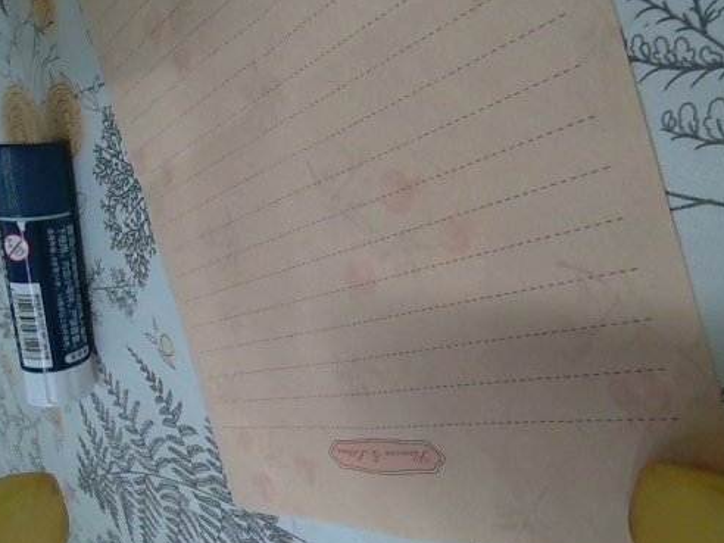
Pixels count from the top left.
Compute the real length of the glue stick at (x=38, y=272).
9.6 centimeters
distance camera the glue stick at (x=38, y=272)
20.1 centimeters
